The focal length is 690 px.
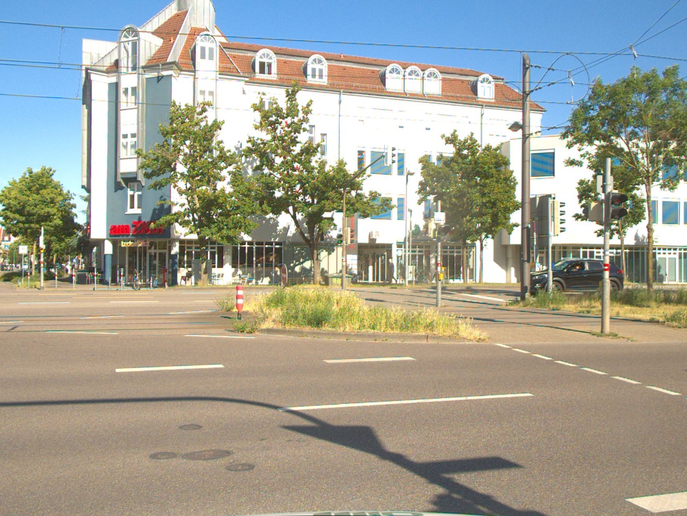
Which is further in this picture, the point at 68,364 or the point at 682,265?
the point at 682,265

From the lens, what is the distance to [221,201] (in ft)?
118

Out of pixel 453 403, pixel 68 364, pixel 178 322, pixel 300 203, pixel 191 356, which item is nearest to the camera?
pixel 453 403

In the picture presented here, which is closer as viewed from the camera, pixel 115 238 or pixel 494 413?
pixel 494 413

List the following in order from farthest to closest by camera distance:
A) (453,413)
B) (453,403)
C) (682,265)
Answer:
(682,265) > (453,403) > (453,413)

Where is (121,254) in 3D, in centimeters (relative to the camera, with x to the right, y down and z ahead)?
(-1854, -29, 5753)

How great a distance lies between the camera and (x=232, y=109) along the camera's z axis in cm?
4799

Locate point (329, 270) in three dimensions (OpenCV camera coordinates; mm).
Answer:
(-1055, 852, 51277)

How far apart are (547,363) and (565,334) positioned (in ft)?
14.2

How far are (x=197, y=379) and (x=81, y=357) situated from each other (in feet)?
8.88

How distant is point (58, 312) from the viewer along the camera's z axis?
19.9 metres

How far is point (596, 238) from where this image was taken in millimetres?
53388

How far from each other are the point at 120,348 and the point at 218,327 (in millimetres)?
4004

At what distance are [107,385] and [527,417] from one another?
4790mm

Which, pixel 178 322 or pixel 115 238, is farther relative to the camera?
pixel 115 238

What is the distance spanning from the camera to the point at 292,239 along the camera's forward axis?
5053 centimetres

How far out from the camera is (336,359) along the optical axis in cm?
1045

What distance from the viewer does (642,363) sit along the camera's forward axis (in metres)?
10.5

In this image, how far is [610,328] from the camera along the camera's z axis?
15001 millimetres

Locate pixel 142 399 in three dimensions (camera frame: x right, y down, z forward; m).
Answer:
(-2.15, 1.44, 7.39)

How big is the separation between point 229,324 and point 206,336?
2552 mm

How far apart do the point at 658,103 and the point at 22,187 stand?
50176 mm

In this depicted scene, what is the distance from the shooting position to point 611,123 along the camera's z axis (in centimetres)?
2542
